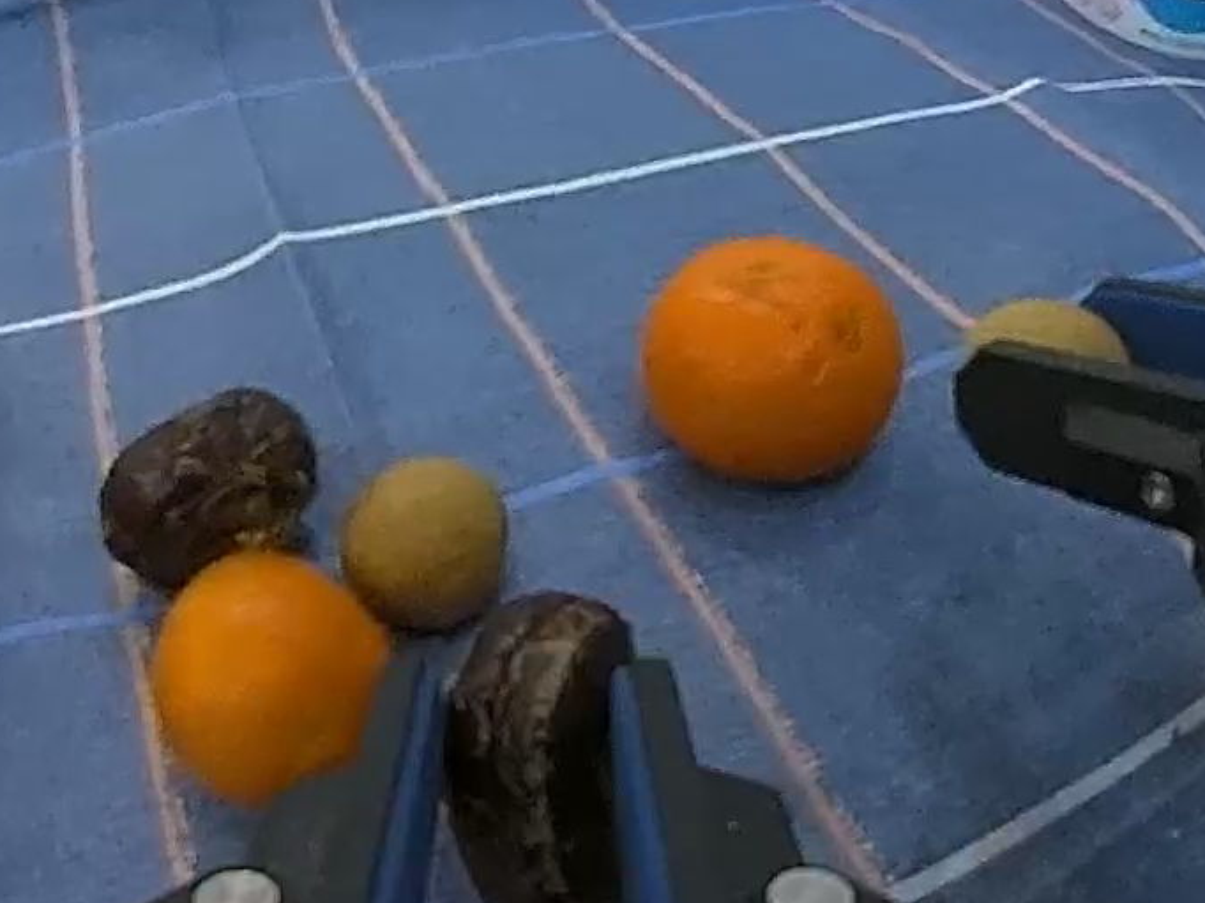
* **larger camera distance the dark wrinkled fruit seen at (530, 730) or the orange seen at (776, 356):** orange
* **required jaw opening for the orange seen at (776, 356) (cm):** 4.6
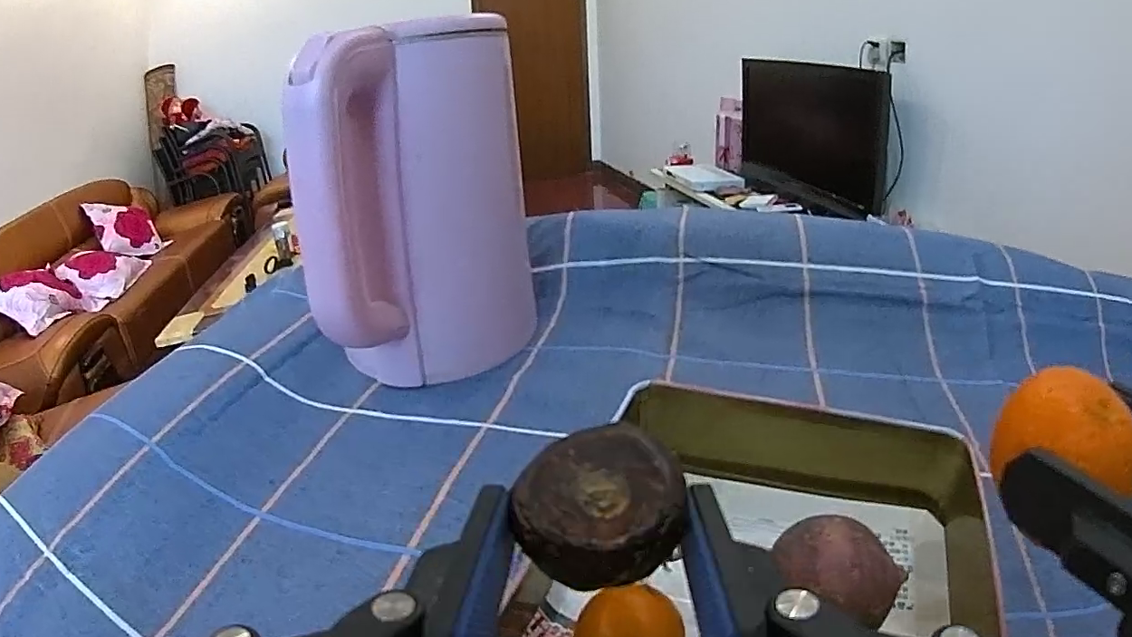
* **larger camera distance the dark brown fruit seen at (599, 507) or the lilac kettle seen at (397, 115):** lilac kettle
* **required jaw opening for the dark brown fruit seen at (599, 507) (cm):** 3.5
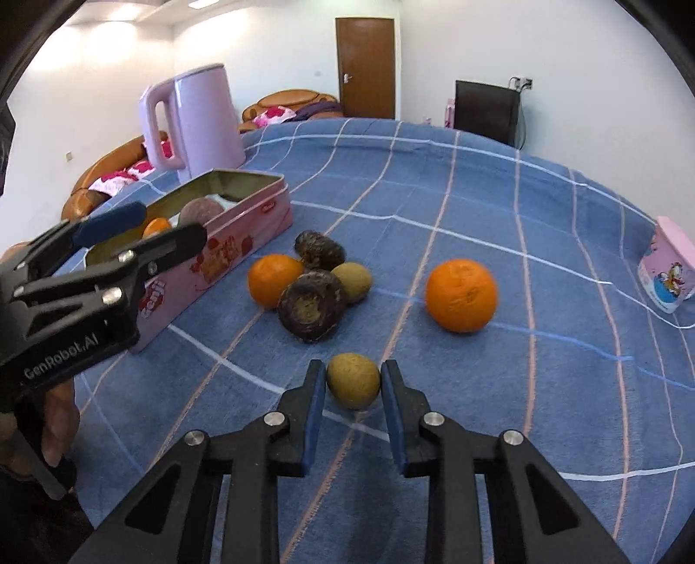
* **larger camera distance the dark wrinkled fruit seen at (312, 306) or the pink kettle seen at (199, 110):** pink kettle
* **required jaw opening for the dark wrinkled fruit seen at (312, 306) (cm):** 4.0
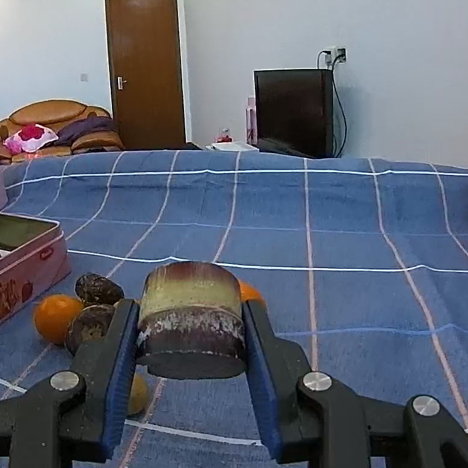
* **larger camera distance the dark wrinkled fruit seen at (96, 289) or the dark sugarcane segment seen at (190, 311):** dark wrinkled fruit
* **required jaw opening for the dark sugarcane segment seen at (190, 311) (cm):** 2.9
